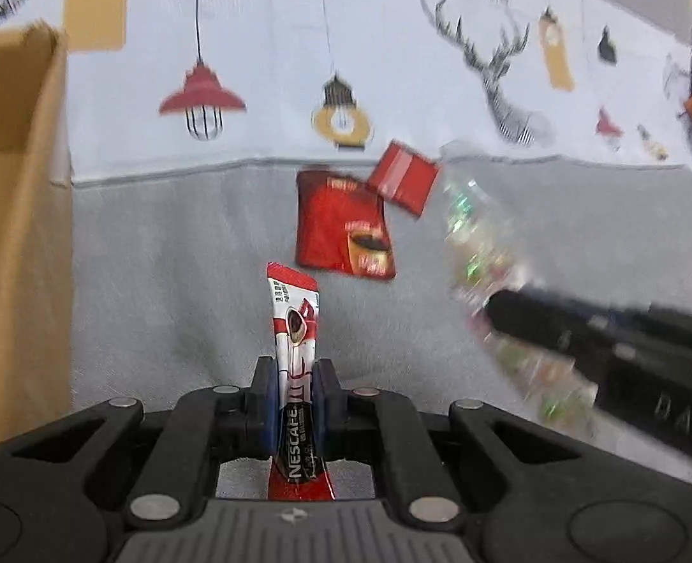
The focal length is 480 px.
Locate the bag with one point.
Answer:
[483, 236]

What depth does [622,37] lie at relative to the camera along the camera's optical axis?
2.210 feet

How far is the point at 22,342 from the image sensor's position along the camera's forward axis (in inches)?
5.51

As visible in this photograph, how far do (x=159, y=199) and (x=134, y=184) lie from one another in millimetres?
26

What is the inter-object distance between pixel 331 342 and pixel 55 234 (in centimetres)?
17.9

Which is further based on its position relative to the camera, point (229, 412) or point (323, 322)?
point (323, 322)

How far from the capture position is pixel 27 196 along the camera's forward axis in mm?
156

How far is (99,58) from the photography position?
1.118 feet

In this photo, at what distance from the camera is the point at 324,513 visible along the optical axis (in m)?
0.062

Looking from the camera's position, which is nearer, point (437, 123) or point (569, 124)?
point (437, 123)

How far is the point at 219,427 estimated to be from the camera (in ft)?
0.312

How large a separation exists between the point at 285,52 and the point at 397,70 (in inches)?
5.03

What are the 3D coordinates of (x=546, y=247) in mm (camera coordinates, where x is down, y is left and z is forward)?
(-31, -198, 439)

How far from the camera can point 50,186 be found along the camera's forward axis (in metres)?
0.204

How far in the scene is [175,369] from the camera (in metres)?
0.262

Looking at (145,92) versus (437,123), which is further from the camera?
(437,123)

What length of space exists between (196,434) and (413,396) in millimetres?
231

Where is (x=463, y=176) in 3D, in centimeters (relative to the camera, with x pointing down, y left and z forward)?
(-10.5, -12.0, 46.7)

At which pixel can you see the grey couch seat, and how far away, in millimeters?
[183, 276], 304 millimeters

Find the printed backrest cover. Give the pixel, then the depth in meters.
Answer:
[310,20], 0.427 meters
